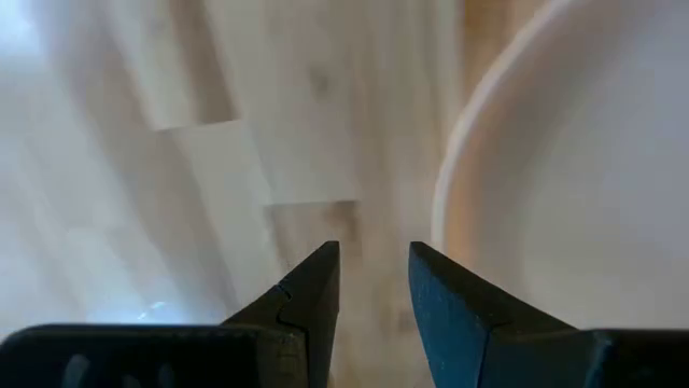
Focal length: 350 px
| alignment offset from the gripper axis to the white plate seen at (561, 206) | 0.07 m to the right, then 0.01 m up |
